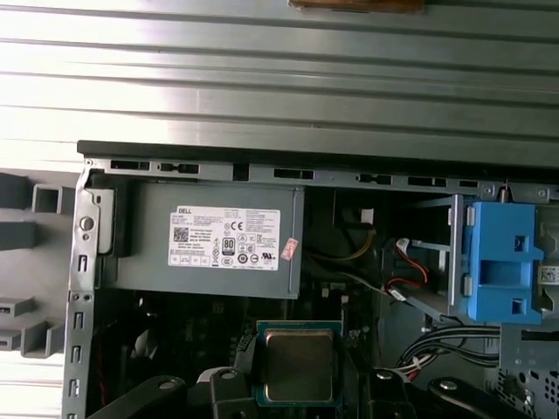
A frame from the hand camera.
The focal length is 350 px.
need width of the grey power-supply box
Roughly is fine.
approximately 8cm
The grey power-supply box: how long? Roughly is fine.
approximately 12cm
